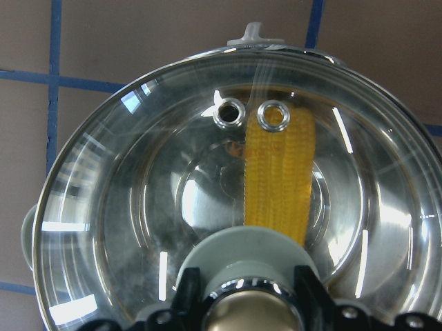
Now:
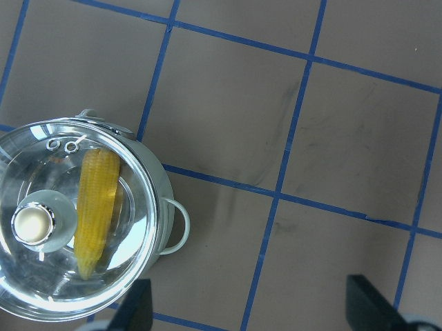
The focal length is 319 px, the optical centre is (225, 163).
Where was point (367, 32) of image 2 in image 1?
out of view
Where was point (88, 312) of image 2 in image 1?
out of view
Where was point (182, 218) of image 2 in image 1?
hidden
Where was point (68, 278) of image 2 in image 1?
out of view
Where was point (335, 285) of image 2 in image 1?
out of view
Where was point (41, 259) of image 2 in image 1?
hidden
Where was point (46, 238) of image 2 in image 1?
out of view
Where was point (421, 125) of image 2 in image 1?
out of view
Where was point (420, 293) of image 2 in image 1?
out of view
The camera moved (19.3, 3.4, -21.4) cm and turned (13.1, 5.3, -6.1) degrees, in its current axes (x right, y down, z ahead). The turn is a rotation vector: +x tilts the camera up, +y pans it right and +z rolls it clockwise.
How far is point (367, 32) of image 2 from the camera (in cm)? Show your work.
In image 1: out of view, so can't triangulate
Estimated depth: about 54.1 cm
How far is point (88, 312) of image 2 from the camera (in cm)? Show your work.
In image 1: out of view, so can't triangulate
Estimated depth: about 38.7 cm
